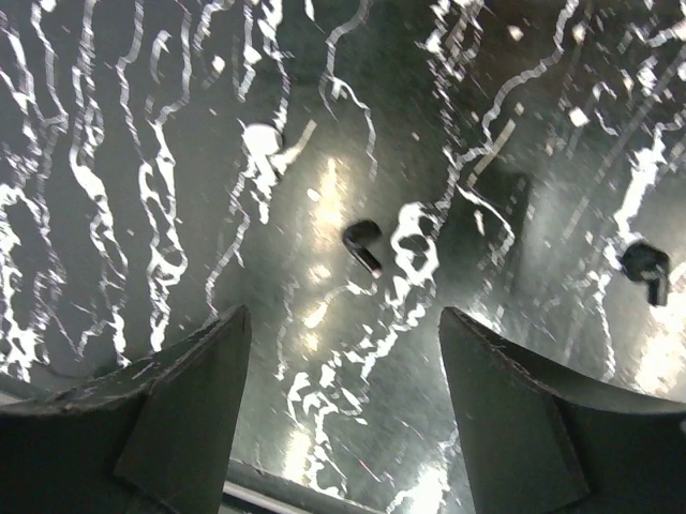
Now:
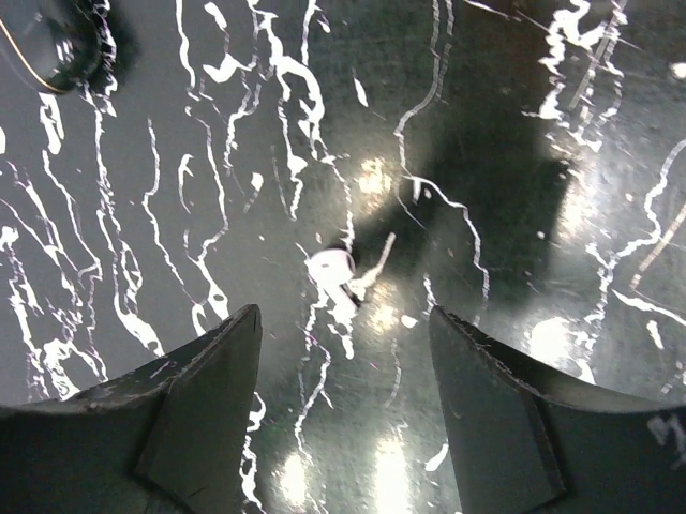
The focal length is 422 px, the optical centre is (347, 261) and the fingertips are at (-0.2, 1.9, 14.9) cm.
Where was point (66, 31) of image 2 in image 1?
out of view
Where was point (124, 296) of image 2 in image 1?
[82, 149]
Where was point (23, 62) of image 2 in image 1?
out of view
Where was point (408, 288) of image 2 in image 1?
[318, 169]
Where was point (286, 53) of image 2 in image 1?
out of view
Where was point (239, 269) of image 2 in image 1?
[189, 136]
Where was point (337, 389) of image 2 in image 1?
[248, 250]
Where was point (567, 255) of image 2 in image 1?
[429, 154]
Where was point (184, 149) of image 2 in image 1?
[163, 26]
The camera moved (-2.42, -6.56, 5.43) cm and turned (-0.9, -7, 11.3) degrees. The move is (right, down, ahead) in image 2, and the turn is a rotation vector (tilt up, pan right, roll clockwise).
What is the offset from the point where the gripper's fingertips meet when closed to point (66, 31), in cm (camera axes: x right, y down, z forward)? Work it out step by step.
Match in image 1: out of view, so can't triangulate
Estimated depth ≈ 17.5 cm
Right of the camera ≈ -11.8 cm
Down from the camera ≈ -9.7 cm
From the fingertips = (right, down, depth) - fingertips = (-11.8, -9.7, 17.5) - (-0.2, 1.9, 14.9) = (-11.6, -11.6, 2.6) cm
Would closing now pinch that exact spot? no
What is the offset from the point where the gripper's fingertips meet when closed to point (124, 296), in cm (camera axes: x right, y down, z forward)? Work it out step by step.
Match in image 1: (82, 149)
Lens distortion: small
Without the rotation = (82, 149) rotated by (0.9, 7, -11.3) degrees = (132, 196)
Shift in y = 196 - 296 = -100 px
Pixels from centre = 196 - 261 = -65 px
Depth = (focal length × move down - pixels from centre × move ahead) / shift = (422 × (-6.56) - (-65) × 5.43) / (-100) = (-2768.32 - (-352.95)) / (-100) = -2415.37 / (-100) = 24.2 cm
Right of the camera = (x - centre x) × depth / focal length = (124 - 347) × 24.2 / 422 = -12.8 cm
Down from the camera = (y - centre y) × depth / focal length = (296 - 261) × 24.2 / 422 = 2.0 cm
From the fingertips = (right, down, depth) - fingertips = (-12.8, 2.0, 24.2) - (-0.2, 1.9, 14.9) = (-12.6, 0.1, 9.3) cm
Would closing now pinch that exact spot? no
